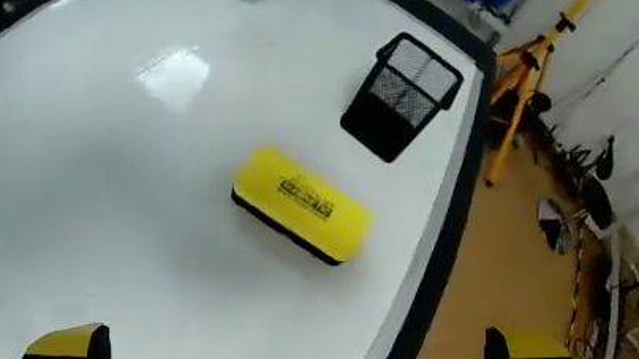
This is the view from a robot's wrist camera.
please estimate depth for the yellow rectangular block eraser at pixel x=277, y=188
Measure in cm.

The range from the camera to the yellow rectangular block eraser at pixel x=277, y=188 is 26.0 centimetres.

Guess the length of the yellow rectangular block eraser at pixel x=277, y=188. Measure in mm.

Judging from the image, the yellow rectangular block eraser at pixel x=277, y=188 is about 112 millimetres long.

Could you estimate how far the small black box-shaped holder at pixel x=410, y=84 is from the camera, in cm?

The z-distance from the camera to the small black box-shaped holder at pixel x=410, y=84 is 26.5 centimetres.

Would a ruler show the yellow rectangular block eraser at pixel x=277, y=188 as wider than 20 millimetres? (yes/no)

yes

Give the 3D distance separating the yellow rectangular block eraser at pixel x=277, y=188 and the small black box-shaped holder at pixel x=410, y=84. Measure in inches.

The segment joining the yellow rectangular block eraser at pixel x=277, y=188 and the small black box-shaped holder at pixel x=410, y=84 has a length of 5.6 inches.

